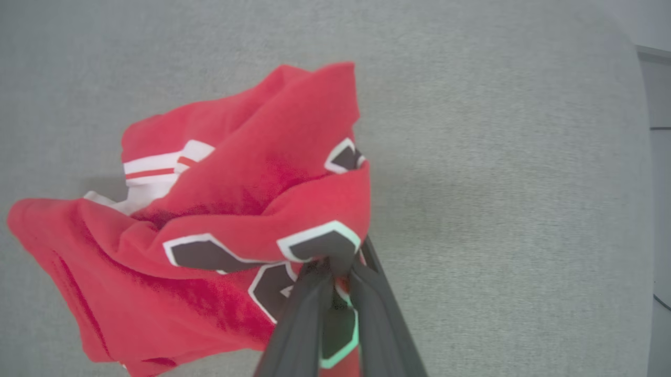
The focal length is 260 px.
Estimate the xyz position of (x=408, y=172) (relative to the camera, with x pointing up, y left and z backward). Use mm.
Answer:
(13, -61, -215)

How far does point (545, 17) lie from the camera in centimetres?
25.9

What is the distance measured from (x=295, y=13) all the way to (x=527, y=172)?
10.07 inches

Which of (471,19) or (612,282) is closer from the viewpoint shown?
(612,282)

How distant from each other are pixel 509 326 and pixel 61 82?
0.446 meters

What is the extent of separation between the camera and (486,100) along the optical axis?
230mm

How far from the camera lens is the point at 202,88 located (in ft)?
0.740

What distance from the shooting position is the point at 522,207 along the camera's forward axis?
21.1 centimetres

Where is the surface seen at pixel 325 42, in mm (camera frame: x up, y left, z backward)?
(135, 8, -238)

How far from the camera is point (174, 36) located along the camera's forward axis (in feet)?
0.784

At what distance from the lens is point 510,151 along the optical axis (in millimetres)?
220

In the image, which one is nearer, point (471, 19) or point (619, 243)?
point (619, 243)

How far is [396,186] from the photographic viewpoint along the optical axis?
0.698ft

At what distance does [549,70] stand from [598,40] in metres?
0.084

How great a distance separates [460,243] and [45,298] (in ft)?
1.130

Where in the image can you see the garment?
(262, 184)

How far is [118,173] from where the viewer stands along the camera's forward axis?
212mm
